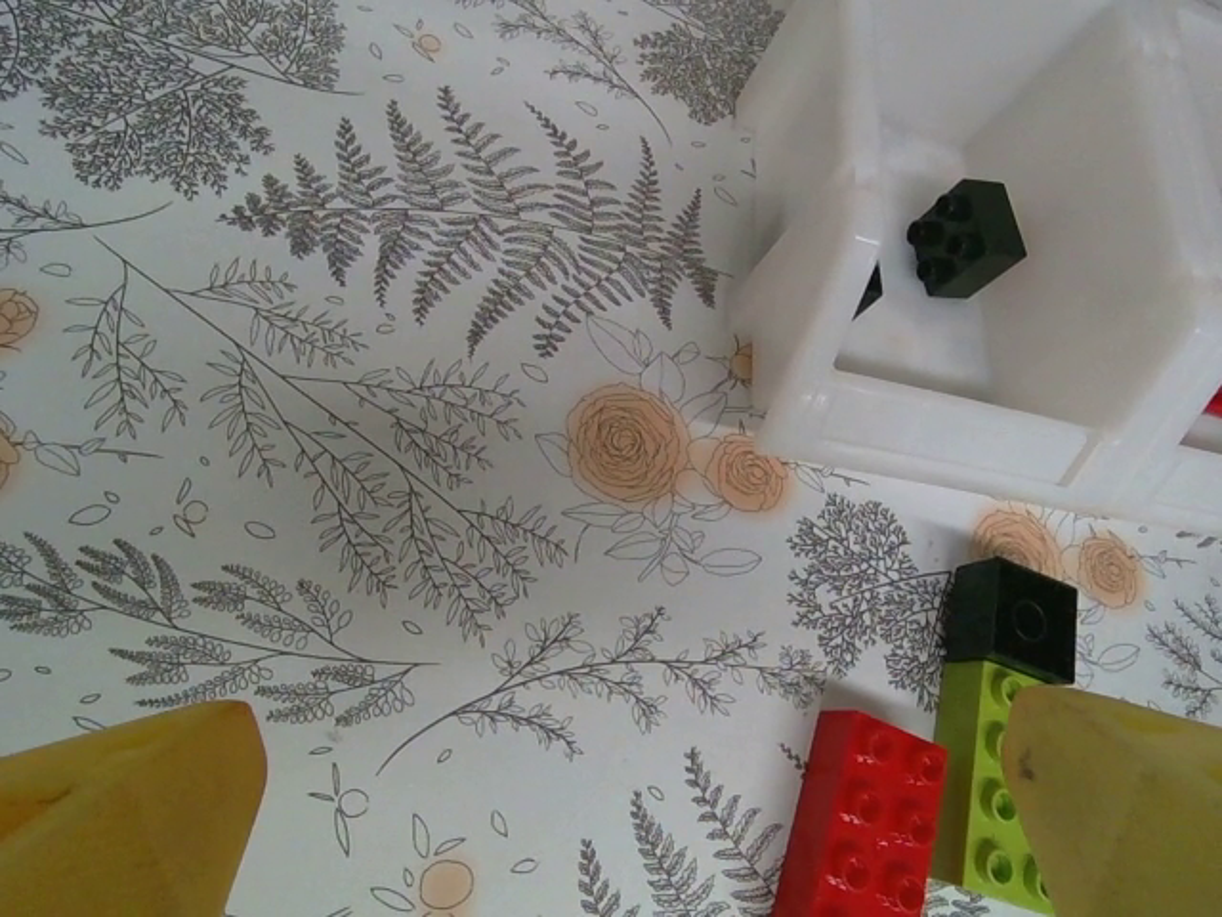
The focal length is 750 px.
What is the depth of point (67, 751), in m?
0.08
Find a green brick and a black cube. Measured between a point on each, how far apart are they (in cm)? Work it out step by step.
Green brick: at (982, 854), depth ≈ 20.4 cm
Black cube: at (1012, 616), depth ≈ 22.7 cm
Difference in the image plane ≈ 6.5 cm
Depth difference = 22.7 - 20.4 = 2.3 cm
Distance = sqrt(difference in the image plane^2 + depth difference^2) = sqrt(6.5^2 + 2.3^2) = 6.9 cm
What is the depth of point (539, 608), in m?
0.21
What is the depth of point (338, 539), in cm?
20.1
